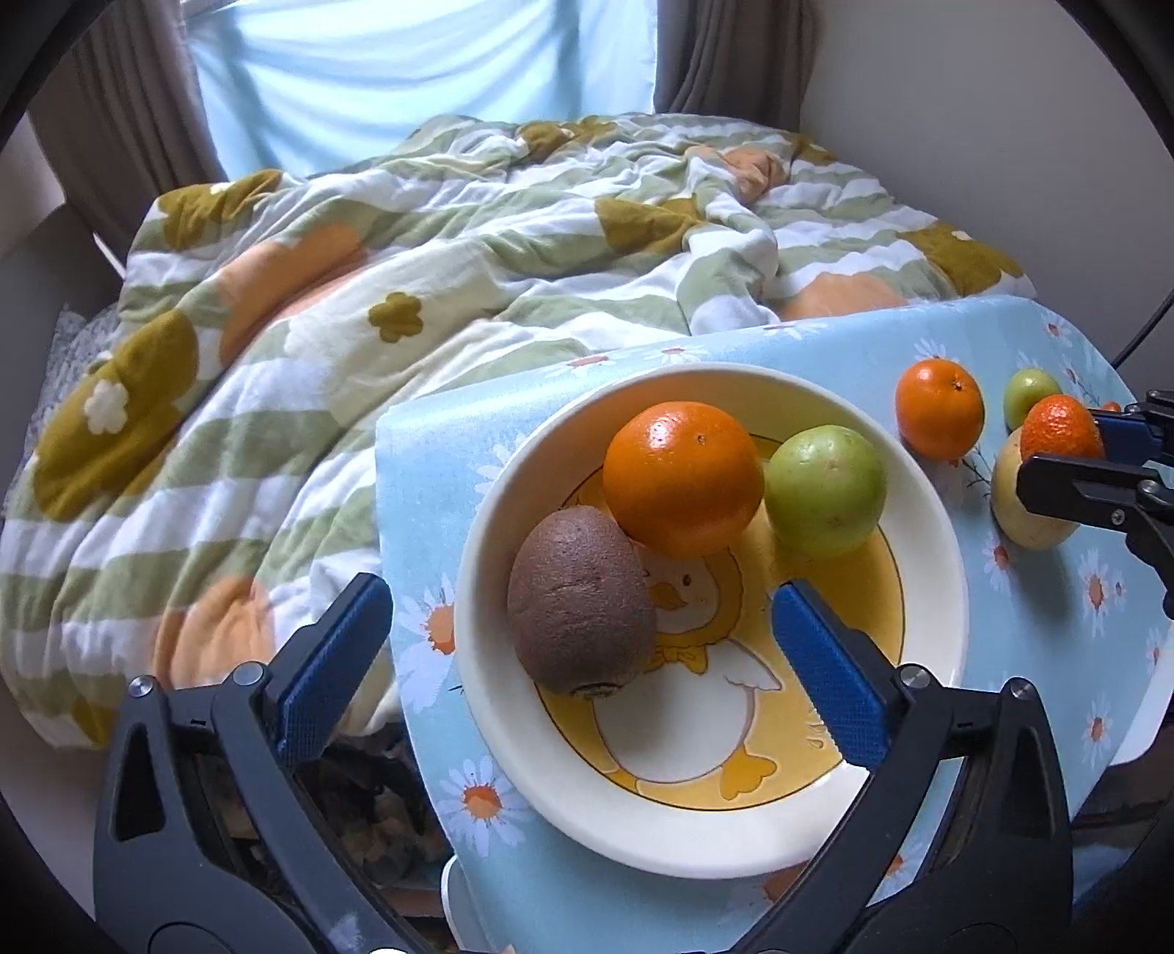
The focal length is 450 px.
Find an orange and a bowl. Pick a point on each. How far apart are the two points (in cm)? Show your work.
Orange: at (683, 478), depth: about 14.1 cm
Bowl: at (507, 742), depth: about 11.4 cm
Difference in the image plane: about 9.6 cm
Depth difference = 14.1 - 11.4 = 2.7 cm
Straight-line distance = sqrt(difference in the image plane^2 + depth difference^2) = sqrt(9.6^2 + 2.7^2) = 10.0 cm
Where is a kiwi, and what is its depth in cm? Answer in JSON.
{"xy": [580, 602], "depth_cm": 13.0}
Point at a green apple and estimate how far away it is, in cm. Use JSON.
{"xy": [826, 492], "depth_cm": 14.1}
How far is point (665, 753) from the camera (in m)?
0.133
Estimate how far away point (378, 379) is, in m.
0.472
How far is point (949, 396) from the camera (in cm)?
17.4
